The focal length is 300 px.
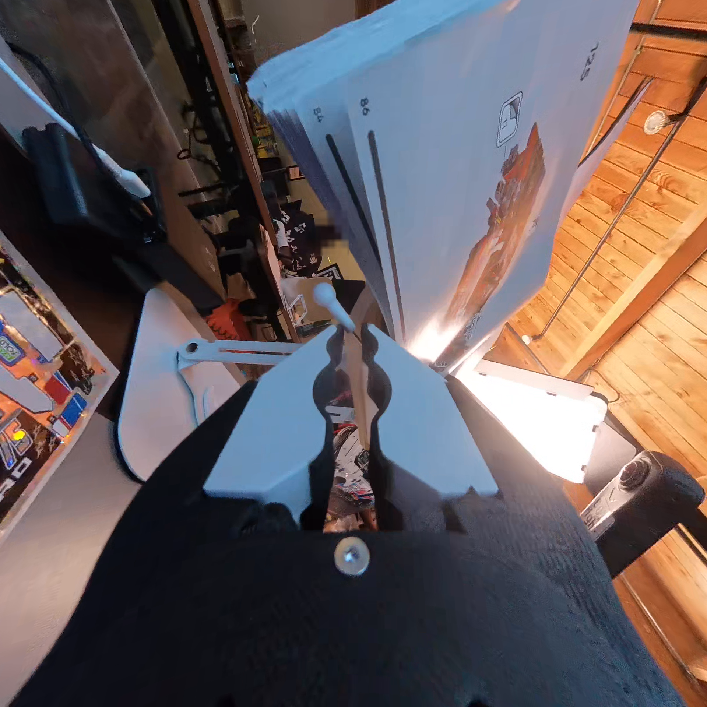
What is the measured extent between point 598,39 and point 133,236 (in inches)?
10.73

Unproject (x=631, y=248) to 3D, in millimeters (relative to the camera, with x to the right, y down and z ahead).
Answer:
(2283, -860, 2434)

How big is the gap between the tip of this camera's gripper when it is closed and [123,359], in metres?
0.158

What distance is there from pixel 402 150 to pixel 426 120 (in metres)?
0.013

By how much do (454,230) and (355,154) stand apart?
2.64 inches

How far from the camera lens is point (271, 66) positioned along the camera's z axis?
99 mm

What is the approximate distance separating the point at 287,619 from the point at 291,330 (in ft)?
6.307

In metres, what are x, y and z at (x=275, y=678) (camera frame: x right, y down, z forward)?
(-0.010, 0.042, 0.038)

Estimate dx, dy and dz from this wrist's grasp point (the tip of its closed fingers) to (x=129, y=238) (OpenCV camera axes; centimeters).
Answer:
(-14.5, -6.0, 3.9)

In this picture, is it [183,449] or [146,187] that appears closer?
[183,449]

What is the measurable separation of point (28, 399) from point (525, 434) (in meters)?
0.700

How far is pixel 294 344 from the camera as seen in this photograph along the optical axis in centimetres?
23.9

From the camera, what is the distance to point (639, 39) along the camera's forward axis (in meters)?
2.021

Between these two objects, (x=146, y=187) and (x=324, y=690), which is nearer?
(x=324, y=690)

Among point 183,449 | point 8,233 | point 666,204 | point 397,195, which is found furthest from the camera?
point 666,204

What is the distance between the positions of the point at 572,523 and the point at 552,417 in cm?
58.6

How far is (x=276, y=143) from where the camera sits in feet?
8.574

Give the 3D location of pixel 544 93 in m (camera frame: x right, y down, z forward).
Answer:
(0.086, -0.118, 0.135)

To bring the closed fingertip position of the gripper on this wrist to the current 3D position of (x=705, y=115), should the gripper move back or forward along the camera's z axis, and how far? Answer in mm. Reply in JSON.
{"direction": "forward", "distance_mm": 1692}

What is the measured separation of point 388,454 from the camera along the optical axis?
0.072 metres

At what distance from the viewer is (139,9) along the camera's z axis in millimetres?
2619

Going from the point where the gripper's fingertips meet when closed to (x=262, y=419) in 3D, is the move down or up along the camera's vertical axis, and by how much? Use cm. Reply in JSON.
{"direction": "down", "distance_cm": 3.2}

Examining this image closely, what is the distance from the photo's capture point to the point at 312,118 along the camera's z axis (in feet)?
0.286

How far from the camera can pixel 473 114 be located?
113mm

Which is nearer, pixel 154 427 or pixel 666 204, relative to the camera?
pixel 154 427

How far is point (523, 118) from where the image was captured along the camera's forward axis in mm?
134

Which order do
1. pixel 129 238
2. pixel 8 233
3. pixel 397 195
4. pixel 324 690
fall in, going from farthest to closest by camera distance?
1. pixel 129 238
2. pixel 8 233
3. pixel 397 195
4. pixel 324 690
